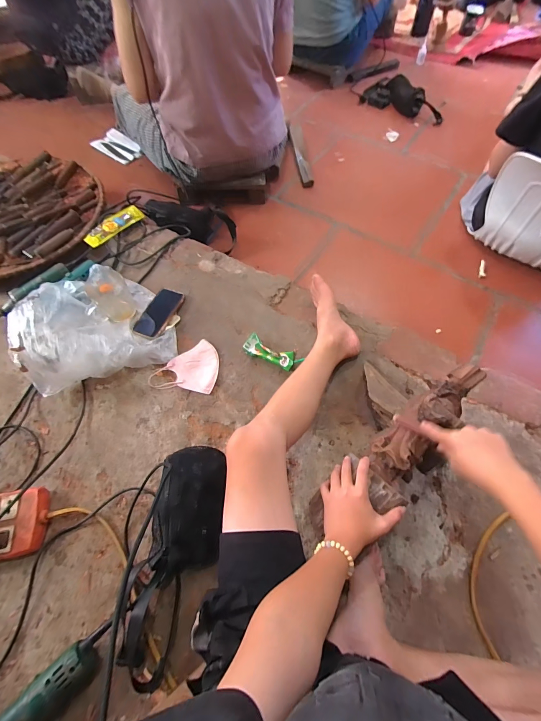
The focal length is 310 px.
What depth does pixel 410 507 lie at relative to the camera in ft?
1.851

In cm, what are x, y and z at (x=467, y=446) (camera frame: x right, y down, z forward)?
(24.7, 10.9, 38.9)

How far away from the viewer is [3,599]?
1.614 ft

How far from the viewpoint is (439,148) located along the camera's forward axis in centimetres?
116.8

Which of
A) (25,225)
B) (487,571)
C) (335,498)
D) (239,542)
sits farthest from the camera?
(25,225)

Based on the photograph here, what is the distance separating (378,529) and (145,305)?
2.203ft

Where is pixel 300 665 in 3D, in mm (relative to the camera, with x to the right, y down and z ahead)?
(23, 239, 242)

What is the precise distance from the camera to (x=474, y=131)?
3.898ft

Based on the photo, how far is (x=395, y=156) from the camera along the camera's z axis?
1.162 m

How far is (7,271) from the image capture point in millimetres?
758

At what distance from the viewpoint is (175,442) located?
63.1 cm

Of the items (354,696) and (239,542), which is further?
(239,542)

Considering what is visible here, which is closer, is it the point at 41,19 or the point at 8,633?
the point at 8,633

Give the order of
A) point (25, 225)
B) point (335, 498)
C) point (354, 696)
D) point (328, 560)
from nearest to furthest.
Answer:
1. point (354, 696)
2. point (328, 560)
3. point (335, 498)
4. point (25, 225)

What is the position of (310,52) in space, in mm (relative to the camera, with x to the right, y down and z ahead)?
(170, -1311, 1316)

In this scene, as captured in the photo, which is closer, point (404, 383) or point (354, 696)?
point (354, 696)

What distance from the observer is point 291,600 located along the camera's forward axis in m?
0.288

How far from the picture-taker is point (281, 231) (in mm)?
996

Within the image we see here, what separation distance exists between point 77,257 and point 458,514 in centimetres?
102.7

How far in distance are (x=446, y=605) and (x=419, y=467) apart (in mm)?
212

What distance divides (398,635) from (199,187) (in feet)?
3.799

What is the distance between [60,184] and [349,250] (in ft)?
2.831

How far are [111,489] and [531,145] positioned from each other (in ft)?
3.792
